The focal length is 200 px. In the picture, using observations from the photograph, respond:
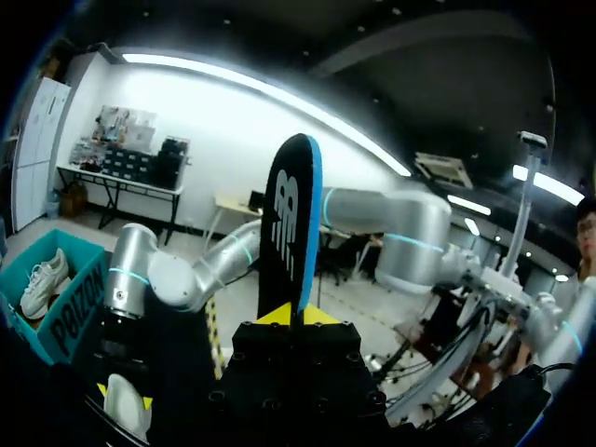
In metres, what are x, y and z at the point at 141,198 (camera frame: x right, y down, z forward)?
(-2.378, -0.456, 2.219)

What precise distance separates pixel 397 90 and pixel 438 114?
752mm

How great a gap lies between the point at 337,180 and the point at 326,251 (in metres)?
1.323

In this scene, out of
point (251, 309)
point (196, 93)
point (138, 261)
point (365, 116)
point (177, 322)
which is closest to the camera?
point (138, 261)

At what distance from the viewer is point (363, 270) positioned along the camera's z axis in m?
3.975

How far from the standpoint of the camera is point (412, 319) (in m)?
1.013

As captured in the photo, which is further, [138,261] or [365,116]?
[365,116]

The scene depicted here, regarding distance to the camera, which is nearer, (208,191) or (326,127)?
(208,191)

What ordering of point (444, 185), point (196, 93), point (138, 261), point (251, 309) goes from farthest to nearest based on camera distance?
1. point (444, 185)
2. point (196, 93)
3. point (251, 309)
4. point (138, 261)

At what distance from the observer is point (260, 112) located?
8.368 feet

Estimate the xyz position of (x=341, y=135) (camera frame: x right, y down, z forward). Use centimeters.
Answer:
(75.4, -170.0, 322.8)

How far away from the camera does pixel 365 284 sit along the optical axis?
11.525 feet

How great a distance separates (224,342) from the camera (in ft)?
4.198

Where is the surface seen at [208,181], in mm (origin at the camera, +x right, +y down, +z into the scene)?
(-1334, -701, 2591)

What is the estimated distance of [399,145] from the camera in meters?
3.398

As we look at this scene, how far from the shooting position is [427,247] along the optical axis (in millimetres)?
278

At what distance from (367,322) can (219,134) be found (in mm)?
3270

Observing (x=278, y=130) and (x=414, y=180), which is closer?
(x=278, y=130)

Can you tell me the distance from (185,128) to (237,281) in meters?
2.207

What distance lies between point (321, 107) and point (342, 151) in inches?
39.84

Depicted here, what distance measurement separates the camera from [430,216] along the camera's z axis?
27.7 cm

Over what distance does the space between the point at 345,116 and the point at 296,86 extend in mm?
968

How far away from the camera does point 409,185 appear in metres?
4.053
